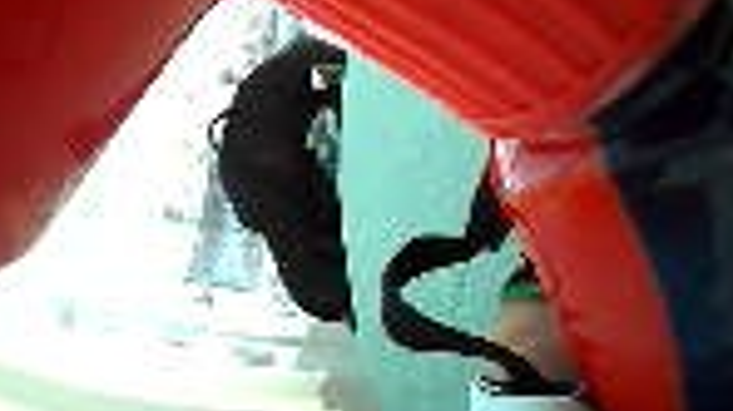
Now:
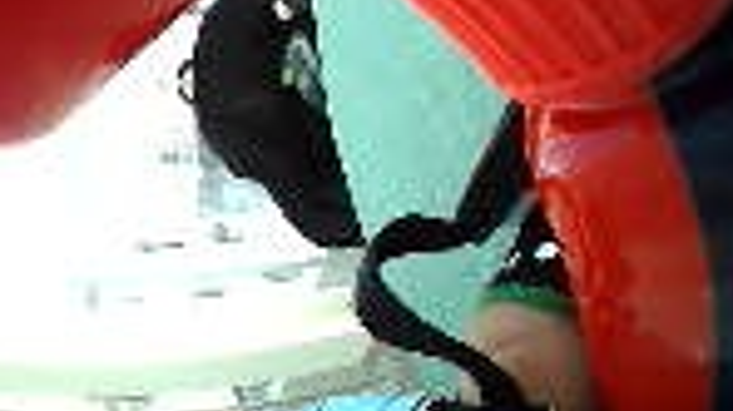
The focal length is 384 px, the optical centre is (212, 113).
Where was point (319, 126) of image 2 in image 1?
[332, 193]
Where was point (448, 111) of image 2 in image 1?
[440, 170]
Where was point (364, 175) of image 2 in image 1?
[363, 226]
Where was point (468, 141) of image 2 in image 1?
[452, 195]
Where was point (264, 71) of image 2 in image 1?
[294, 134]
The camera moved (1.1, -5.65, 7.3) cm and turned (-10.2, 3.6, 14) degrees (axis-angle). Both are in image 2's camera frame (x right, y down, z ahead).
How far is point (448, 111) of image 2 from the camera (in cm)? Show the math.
Same point in image 1: (440, 170)
Lens distortion: too large to triangulate
Estimated depth ≈ 27.7 cm
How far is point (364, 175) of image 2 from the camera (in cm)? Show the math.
Same point in image 1: (363, 226)
Lens distortion: too large to triangulate
Estimated depth ≈ 41.2 cm
